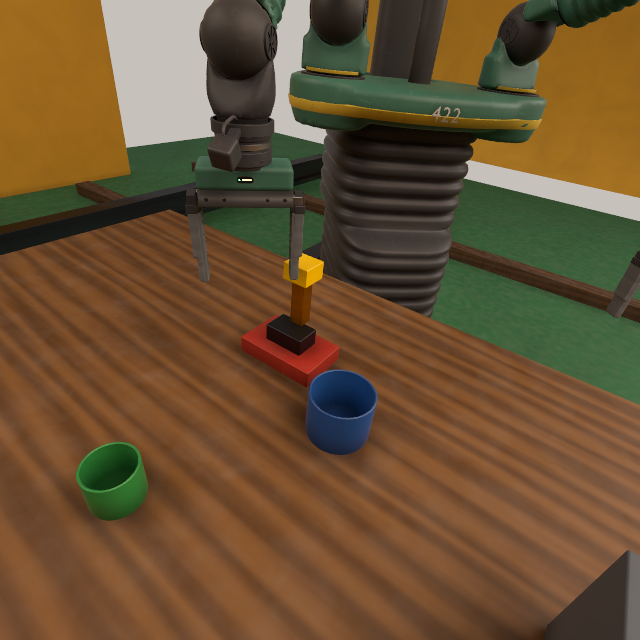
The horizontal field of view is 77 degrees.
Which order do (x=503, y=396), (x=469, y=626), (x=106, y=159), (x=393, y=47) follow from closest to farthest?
1. (x=469, y=626)
2. (x=503, y=396)
3. (x=393, y=47)
4. (x=106, y=159)

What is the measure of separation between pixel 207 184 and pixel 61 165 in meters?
3.783

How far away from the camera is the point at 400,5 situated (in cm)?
90.1

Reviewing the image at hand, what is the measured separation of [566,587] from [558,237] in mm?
3781

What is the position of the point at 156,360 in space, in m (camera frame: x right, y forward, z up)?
(-0.263, 0.642, -0.065)

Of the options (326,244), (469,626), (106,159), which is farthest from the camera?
(106,159)

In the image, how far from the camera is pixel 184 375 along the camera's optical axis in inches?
24.42

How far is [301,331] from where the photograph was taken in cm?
64.1

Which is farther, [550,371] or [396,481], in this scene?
[550,371]

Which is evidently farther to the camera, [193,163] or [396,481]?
[193,163]

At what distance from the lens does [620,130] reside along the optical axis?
15.829ft

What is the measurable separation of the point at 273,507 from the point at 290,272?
0.974ft

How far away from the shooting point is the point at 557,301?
256.8 centimetres

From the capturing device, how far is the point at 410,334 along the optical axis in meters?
0.765

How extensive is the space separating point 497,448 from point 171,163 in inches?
182.90

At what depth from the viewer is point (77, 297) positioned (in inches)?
30.18

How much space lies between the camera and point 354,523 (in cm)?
45.2

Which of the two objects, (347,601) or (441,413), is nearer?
(347,601)

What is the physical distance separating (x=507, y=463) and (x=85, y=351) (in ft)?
2.150

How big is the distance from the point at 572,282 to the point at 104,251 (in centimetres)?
273.2

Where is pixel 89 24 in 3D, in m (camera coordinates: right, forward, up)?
(-1.828, 3.170, 2.344)

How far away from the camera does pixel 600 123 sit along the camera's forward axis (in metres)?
4.904

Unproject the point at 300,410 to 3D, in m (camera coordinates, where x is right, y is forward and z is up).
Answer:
(-0.028, 0.583, -0.132)
